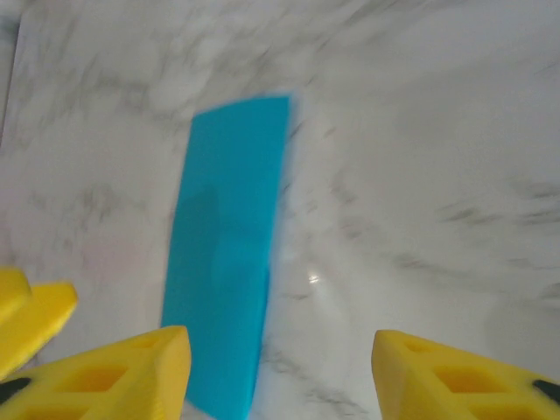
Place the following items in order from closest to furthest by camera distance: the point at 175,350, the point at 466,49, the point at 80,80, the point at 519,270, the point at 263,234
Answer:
the point at 175,350 < the point at 519,270 < the point at 466,49 < the point at 263,234 < the point at 80,80

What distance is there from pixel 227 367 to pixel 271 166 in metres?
0.126

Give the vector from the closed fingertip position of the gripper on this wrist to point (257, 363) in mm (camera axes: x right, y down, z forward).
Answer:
(-14, 53, 109)

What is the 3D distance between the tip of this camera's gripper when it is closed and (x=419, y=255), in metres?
0.093

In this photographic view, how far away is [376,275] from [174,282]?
153 millimetres

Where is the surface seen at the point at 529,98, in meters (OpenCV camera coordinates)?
(0.104, -0.047, 0.141)

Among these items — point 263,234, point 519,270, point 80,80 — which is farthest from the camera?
point 80,80

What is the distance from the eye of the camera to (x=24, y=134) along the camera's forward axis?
0.486 metres

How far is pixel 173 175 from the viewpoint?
273 mm

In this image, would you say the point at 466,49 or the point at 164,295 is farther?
the point at 164,295

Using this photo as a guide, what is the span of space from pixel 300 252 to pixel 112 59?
1.021 feet

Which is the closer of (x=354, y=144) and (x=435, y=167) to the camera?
(x=435, y=167)

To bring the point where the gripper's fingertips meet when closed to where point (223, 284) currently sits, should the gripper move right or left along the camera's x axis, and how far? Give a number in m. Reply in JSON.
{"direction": "left", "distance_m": 0.037}

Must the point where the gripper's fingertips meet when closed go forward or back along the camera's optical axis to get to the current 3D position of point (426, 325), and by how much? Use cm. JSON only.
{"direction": "forward", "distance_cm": 5.9}

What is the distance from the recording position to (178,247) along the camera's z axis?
0.256 metres

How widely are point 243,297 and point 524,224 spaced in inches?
5.92

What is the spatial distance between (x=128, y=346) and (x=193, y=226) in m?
0.175

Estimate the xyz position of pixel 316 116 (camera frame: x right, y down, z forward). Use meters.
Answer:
(0.021, -0.056, 0.201)

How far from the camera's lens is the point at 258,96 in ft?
0.757

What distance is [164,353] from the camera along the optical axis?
0.075 metres

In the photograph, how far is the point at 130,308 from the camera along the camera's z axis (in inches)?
11.11

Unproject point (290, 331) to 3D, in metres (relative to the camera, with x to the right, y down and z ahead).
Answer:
(0.006, 0.066, 0.192)

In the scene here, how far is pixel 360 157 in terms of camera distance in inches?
7.16

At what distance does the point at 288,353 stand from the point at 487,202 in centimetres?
12.6

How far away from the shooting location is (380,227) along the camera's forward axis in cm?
17.1

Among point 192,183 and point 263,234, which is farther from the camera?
point 192,183

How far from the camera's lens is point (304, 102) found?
0.682 feet
